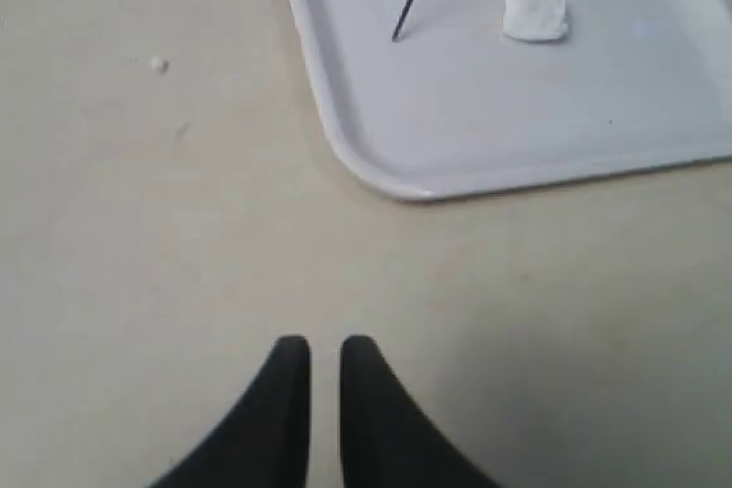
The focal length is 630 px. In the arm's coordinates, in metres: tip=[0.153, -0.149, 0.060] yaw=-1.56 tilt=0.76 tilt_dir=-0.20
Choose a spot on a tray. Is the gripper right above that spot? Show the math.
Tray: at (455, 110)
Where the gripper would land: (280, 408)
Gap right in the picture ≈ 0.063 m
Gap up in the picture ≈ 0.108 m
Picture right, in the arm's axes = (cos(yaw), sin(yaw)) = (cos(-1.56), sin(-1.56)) = (0.011, -1.000)
Picture up, in the arm's axes = (-sin(yaw), cos(yaw)) = (1.000, 0.011)
Move = gap right * picture right + gap up * picture up = 0.063 * (0.011, -1.000) + 0.108 * (1.000, 0.011) = (0.109, -0.062) m
Target = tip + move = (0.153, -0.149) + (0.109, -0.062) = (0.262, -0.211) m
Distance to move = sqrt(0.109^2 + (-0.062)^2) = 0.125 m
Lined up (within 0.02 m)? 0.125 >= 0.02, so no
